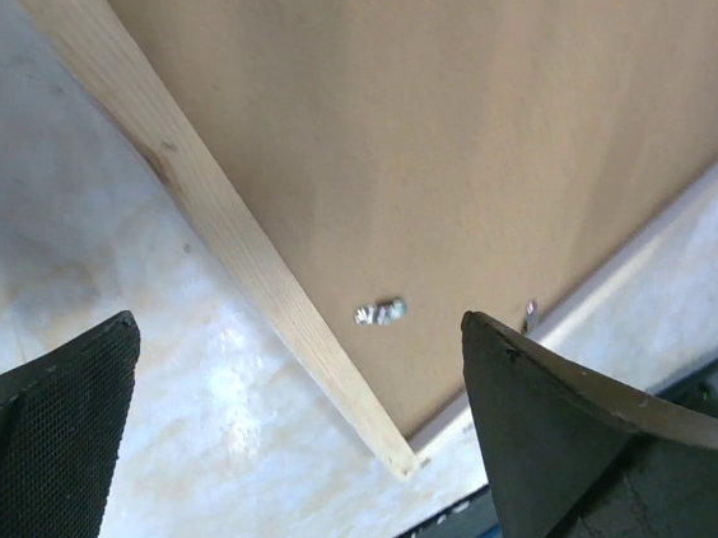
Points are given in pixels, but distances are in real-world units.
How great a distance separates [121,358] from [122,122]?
58 mm

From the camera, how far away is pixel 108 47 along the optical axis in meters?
0.121

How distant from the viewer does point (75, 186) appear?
13.2cm

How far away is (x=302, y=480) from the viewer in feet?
0.852

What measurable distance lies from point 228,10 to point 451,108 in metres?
0.091

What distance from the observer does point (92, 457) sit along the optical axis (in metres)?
0.110

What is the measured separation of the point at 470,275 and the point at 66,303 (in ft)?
0.557

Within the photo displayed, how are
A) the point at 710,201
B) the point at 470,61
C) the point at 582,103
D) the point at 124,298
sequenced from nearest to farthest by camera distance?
the point at 124,298 → the point at 470,61 → the point at 582,103 → the point at 710,201

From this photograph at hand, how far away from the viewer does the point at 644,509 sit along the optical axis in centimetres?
7.7

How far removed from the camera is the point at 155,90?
0.433 feet

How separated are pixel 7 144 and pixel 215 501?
0.171 metres

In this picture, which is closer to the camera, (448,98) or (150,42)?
(150,42)

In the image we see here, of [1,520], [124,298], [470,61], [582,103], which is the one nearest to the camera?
[1,520]

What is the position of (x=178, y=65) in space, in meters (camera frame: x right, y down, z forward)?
(-0.045, -0.051, 0.133)

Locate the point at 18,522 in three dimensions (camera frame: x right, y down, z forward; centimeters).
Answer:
(-5.2, 3.9, 8.0)

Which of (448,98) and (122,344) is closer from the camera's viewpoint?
(122,344)

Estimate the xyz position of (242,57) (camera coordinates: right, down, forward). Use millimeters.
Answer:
(-31, -56, 142)

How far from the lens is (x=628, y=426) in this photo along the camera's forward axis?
8.0cm

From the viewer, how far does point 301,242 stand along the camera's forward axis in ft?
0.611

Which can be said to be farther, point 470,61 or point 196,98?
point 470,61

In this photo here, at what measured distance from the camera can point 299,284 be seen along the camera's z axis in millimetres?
195

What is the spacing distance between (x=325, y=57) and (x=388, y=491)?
247mm

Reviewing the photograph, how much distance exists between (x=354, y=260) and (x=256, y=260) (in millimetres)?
43
